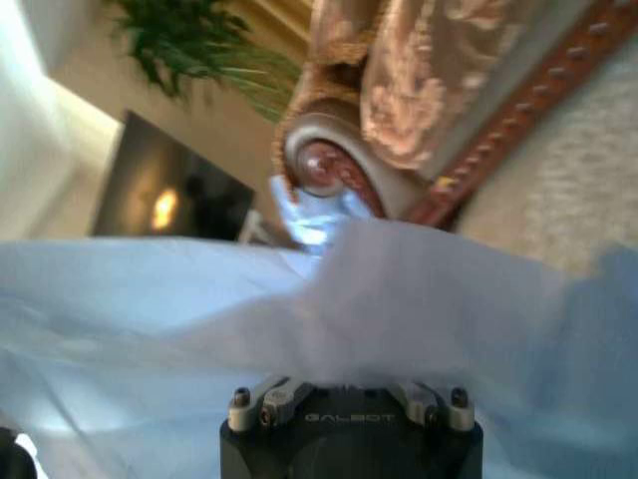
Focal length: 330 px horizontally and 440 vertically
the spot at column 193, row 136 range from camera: 2446mm.
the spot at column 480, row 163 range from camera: 852mm.
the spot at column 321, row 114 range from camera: 923mm.
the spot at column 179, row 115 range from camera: 2442mm.
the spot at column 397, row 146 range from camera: 813mm.
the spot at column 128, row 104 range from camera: 2363mm.
